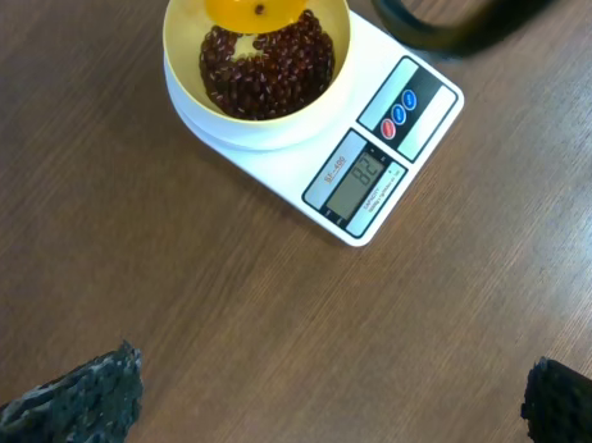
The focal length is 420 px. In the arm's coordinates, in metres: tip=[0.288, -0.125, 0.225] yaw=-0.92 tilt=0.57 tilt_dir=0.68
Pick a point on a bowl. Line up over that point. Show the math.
Bowl: at (258, 135)
Going straight down, the gripper lands at: (344, 308)
Offset right in the picture ≈ -0.060 m
Offset up in the picture ≈ 0.120 m
Picture right, in the arm's axes = (cos(yaw), sin(yaw)) = (cos(-0.92), sin(-0.92)) = (0.606, -0.796)
Picture up, in the arm's axes = (-sin(yaw), cos(yaw)) = (0.796, 0.606)
Move = offset right × picture right + offset up × picture up = -0.060 × (0.606, -0.796) + 0.120 × (0.796, 0.606) = (0.059, 0.120) m
New position = tip + move = (0.288, -0.125) + (0.059, 0.120) = (0.347, -0.005) m
Distance to move = √(0.059² + 0.120²) = 0.134 m
Lined up already (within 0.02 m)? 0.134 ≥ 0.02, so no
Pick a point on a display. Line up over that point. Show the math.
Display: at (358, 183)
Going straight down, the gripper lands at: (344, 308)
Offset right in the picture ≈ 0.010 m
Offset up in the picture ≈ 0.096 m
Picture right, in the arm's axes = (cos(yaw), sin(yaw)) = (cos(-0.92), sin(-0.92)) = (0.606, -0.796)
Picture up, in the arm's axes = (-sin(yaw), cos(yaw)) = (0.796, 0.606)
Move = offset right × picture right + offset up × picture up = 0.010 × (0.606, -0.796) + 0.096 × (0.796, 0.606) = (0.082, 0.050) m
New position = tip + move = (0.288, -0.125) + (0.082, 0.050) = (0.370, -0.075) m
Distance to move = √(0.082² + 0.050²) = 0.096 m
Lined up already (within 0.02 m)? 0.096 ≥ 0.02, so no
